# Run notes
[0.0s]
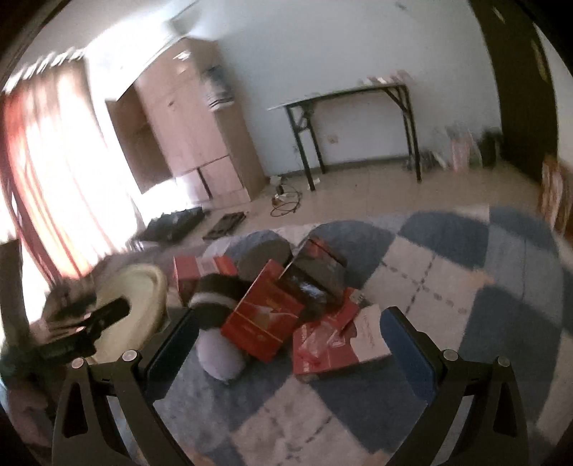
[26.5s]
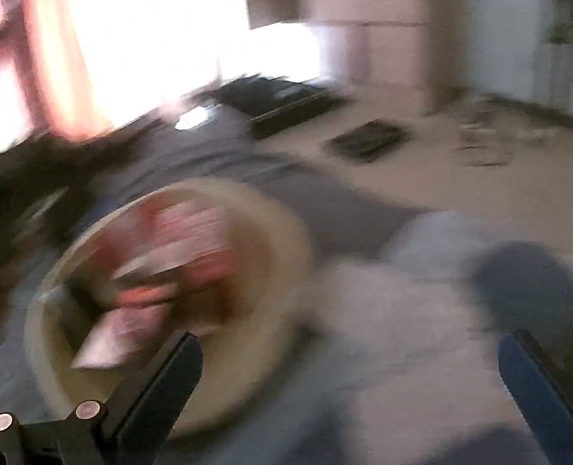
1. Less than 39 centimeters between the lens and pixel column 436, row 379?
Yes
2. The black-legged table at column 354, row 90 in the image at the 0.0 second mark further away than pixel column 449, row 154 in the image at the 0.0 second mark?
No
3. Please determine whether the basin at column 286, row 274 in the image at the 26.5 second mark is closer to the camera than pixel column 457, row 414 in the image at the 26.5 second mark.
No
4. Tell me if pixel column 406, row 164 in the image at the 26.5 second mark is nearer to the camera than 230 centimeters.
Yes
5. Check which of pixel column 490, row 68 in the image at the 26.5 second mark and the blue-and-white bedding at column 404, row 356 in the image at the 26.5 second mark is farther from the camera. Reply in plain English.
Between the blue-and-white bedding at column 404, row 356 in the image at the 26.5 second mark and pixel column 490, row 68 in the image at the 26.5 second mark, the one that lies farther from the camera is pixel column 490, row 68 in the image at the 26.5 second mark.
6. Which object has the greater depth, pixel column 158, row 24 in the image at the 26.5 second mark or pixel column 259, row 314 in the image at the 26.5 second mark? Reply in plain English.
In terms of distance to the camera, between pixel column 158, row 24 in the image at the 26.5 second mark and pixel column 259, row 314 in the image at the 26.5 second mark the larger belongs to pixel column 158, row 24 in the image at the 26.5 second mark.
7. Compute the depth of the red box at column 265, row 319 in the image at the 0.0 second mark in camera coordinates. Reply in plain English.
The red box at column 265, row 319 in the image at the 0.0 second mark is at a depth of 19 centimeters.
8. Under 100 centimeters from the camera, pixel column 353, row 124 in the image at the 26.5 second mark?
No
